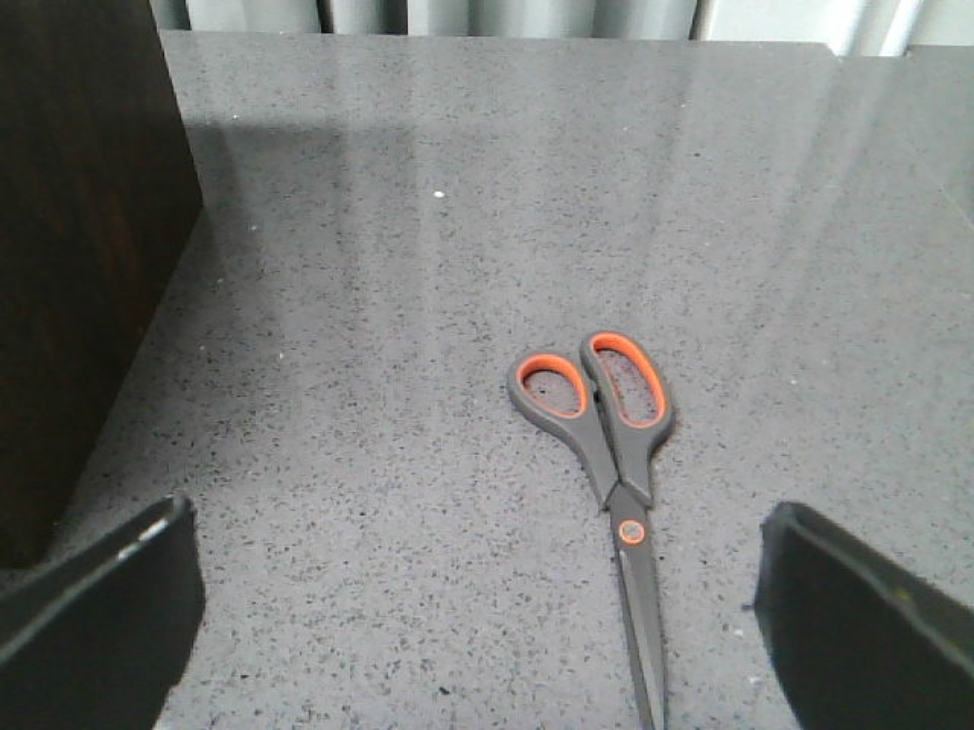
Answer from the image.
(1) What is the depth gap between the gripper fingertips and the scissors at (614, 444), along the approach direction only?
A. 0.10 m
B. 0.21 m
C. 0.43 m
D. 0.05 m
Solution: B
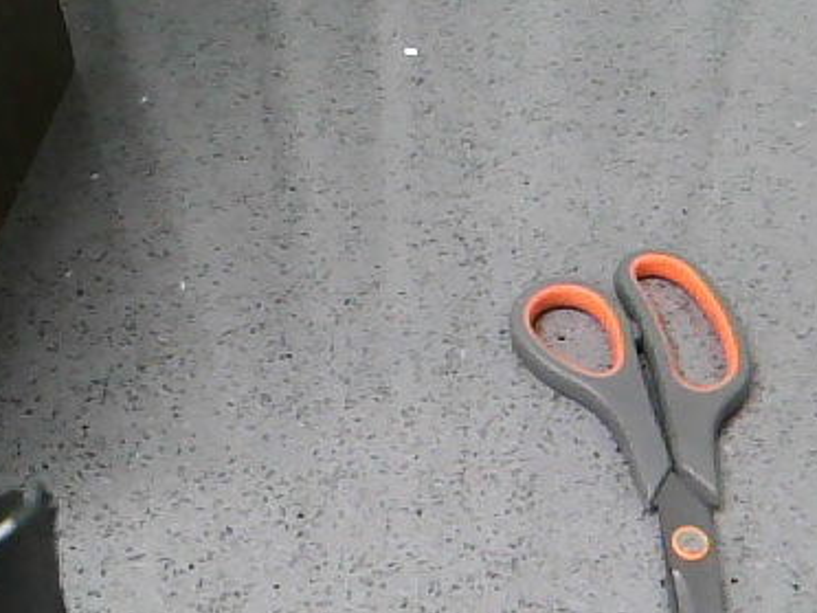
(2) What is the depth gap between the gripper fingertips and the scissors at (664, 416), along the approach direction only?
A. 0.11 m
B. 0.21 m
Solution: B
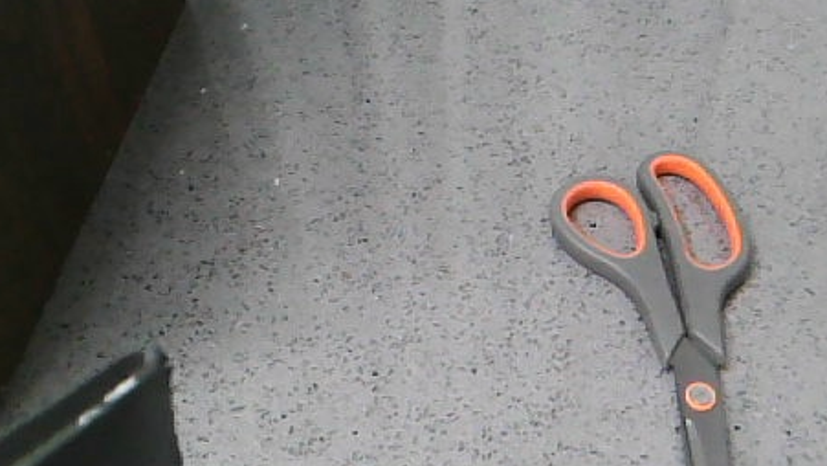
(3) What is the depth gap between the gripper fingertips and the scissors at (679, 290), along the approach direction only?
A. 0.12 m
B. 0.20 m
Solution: B
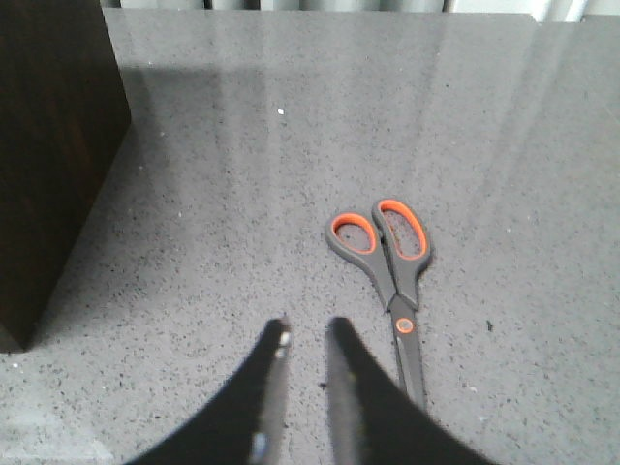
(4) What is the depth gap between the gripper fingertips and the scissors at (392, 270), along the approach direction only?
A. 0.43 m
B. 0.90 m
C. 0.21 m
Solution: C
